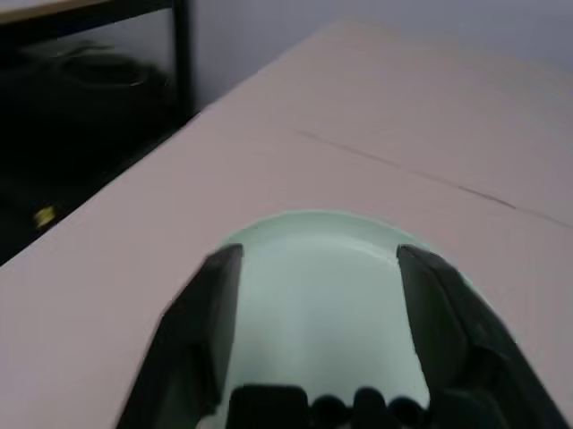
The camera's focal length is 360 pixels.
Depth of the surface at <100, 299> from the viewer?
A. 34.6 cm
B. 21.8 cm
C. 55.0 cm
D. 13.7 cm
B
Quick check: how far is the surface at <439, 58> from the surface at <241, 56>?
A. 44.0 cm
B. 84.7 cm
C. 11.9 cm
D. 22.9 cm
B
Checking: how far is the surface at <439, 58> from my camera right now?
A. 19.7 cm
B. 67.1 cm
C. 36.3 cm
B
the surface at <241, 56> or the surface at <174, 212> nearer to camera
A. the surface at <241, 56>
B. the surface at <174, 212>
B
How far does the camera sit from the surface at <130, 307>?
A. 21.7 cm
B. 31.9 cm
A
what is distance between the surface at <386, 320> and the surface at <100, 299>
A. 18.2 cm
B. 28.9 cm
A
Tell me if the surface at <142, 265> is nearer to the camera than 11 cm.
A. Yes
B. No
B
